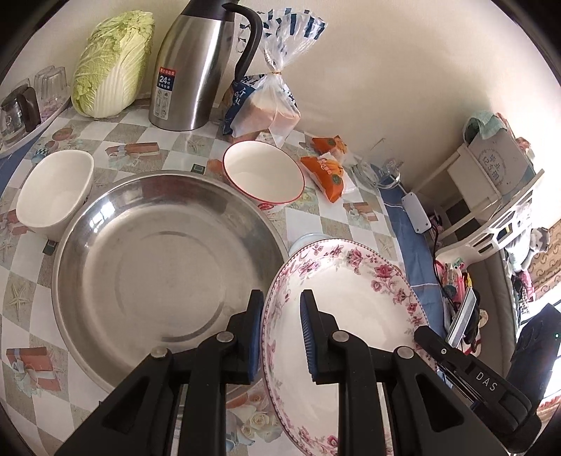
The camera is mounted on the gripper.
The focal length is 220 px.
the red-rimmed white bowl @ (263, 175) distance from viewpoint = 326 mm
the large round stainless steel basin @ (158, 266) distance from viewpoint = 186 mm
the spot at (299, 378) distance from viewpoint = 115 mm
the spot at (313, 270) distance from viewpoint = 159 mm
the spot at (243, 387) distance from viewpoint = 137 mm
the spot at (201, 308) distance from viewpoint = 187 mm
